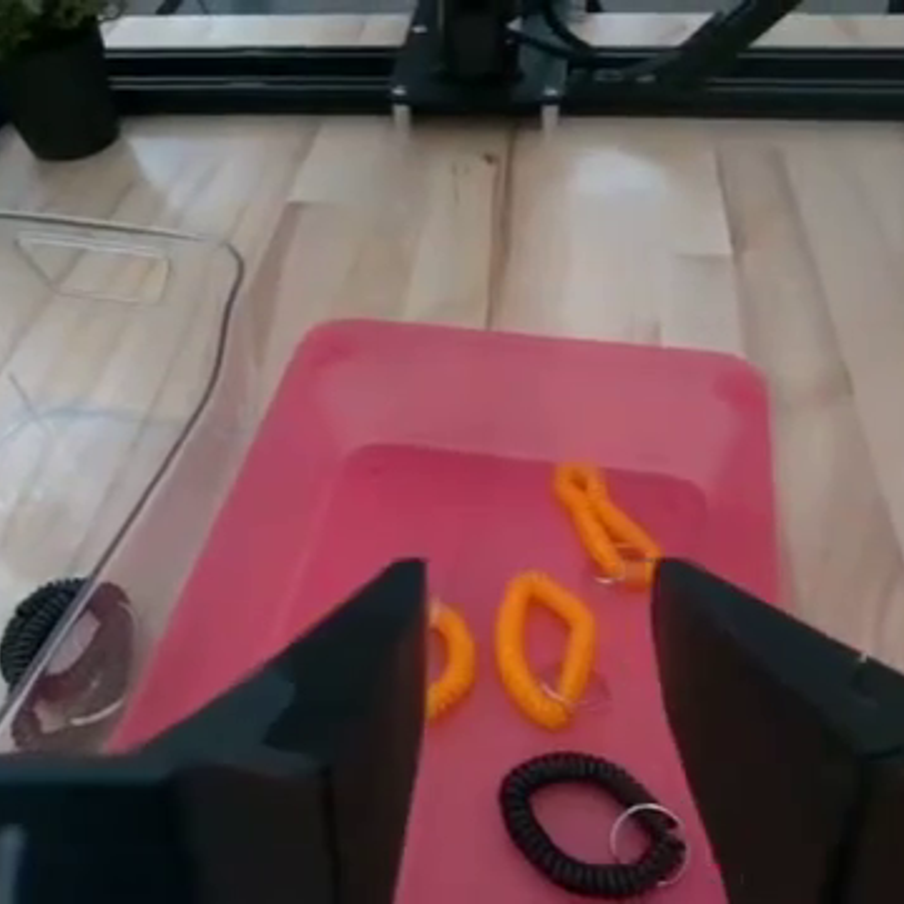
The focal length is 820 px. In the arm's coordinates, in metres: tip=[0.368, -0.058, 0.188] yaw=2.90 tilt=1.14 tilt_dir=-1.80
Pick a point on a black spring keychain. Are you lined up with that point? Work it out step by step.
Black spring keychain: at (578, 822)
Going straight down, the gripper lands: below the picture
Gap right in the picture ≈ 0.022 m
Gap up in the picture ≈ 0.044 m
Picture right, in the arm's axes = (cos(yaw), sin(yaw)) = (cos(2.90), sin(2.90)) = (-0.971, 0.239)
Picture up, in the arm's axes = (-sin(yaw), cos(yaw)) = (-0.239, -0.971)
Move = gap right · picture right + gap up · picture up = 0.022 · (-0.971, 0.239) + 0.044 · (-0.239, -0.971) = (-0.032, -0.037) m
New position = tip + move = (0.368, -0.058) + (-0.032, -0.037) = (0.336, -0.095) m
Distance to move = √((-0.032)² + (-0.037)²) = 0.049 m
Lined up (within 0.02 m)? 0.049 ≥ 0.02, so no
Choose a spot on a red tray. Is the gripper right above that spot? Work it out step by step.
Red tray: at (704, 405)
Going straight down, the gripper lands: below the picture
Gap right in the picture ≈ 0.090 m
Gap up in the picture ≈ 0.209 m
Picture right, in the arm's axes = (cos(yaw), sin(yaw)) = (cos(2.90), sin(2.90)) = (-0.971, 0.239)
Picture up, in the arm's axes = (-sin(yaw), cos(yaw)) = (-0.239, -0.971)
Move = gap right · picture right + gap up · picture up = 0.090 · (-0.971, 0.239) + 0.209 · (-0.239, -0.971) = (-0.137, -0.181) m
New position = tip + move = (0.368, -0.058) + (-0.137, -0.181) = (0.231, -0.239) m
Distance to move = √((-0.137)² + (-0.181)²) = 0.227 m
Lined up (within 0.02 m)? 0.227 ≥ 0.02, so no
